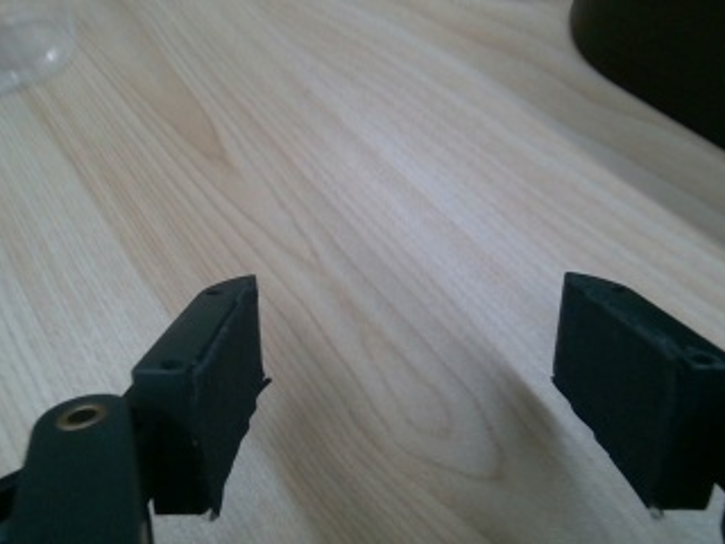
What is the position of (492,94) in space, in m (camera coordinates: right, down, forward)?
(0.044, -0.060, 0.164)

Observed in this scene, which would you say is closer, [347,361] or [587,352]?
[587,352]

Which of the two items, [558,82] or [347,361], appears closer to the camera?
[347,361]

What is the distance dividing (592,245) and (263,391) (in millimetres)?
93

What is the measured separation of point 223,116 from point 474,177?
0.280ft

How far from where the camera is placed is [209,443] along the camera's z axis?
6.7cm

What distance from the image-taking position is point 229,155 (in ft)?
0.51

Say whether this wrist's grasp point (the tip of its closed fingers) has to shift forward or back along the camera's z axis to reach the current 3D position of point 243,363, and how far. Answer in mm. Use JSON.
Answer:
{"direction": "back", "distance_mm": 30}

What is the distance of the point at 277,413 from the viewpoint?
0.11 metres

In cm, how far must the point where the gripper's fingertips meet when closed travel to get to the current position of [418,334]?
1.3

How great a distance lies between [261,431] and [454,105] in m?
0.12

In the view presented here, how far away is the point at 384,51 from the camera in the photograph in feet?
0.59

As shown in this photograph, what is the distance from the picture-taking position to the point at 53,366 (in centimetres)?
12.1

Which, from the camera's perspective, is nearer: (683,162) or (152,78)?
(683,162)

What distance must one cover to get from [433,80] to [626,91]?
0.06m

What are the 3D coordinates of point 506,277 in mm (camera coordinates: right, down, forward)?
(38, 1, 128)

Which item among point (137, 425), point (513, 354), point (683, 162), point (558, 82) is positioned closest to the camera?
point (137, 425)

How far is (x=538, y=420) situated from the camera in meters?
0.11

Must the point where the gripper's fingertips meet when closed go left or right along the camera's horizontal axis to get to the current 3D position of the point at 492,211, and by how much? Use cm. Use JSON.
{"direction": "right", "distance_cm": 2.7}

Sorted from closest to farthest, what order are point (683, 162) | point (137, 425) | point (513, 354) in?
point (137, 425) < point (513, 354) < point (683, 162)

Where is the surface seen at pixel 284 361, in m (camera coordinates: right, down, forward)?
(-0.019, 0.022, 0.119)

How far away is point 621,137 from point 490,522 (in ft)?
0.39

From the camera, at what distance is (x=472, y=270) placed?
0.13 metres

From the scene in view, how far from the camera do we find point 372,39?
18.2 centimetres

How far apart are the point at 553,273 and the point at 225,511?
96 mm

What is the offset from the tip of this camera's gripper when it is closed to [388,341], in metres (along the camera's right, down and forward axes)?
(-0.003, 0.010, 0.008)

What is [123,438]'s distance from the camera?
57mm
